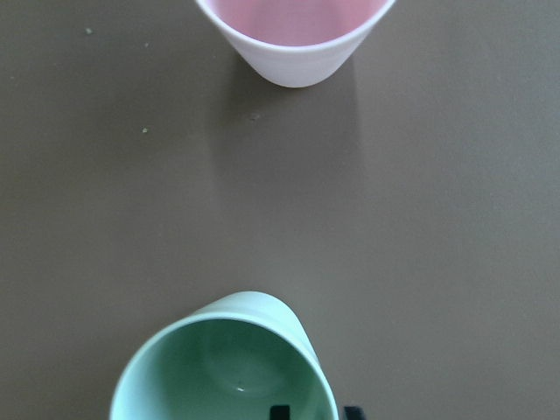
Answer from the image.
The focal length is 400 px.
The camera is separated from the surface at (143, 88) by 21.4 centimeters.
The surface at (120, 407) lies at a distance from the surface at (378, 194) of about 14.8 centimeters.
From where the picture was taken, the surface at (378, 194) is about 21.0 centimeters away.
The surface at (143, 88) lies at a distance from the surface at (545, 184) of about 21.4 centimeters.
The photo places the surface at (521, 334) at a depth of 20.8 centimeters.
The surface at (120, 407) lies at roughly 13.9 centimeters from the camera.
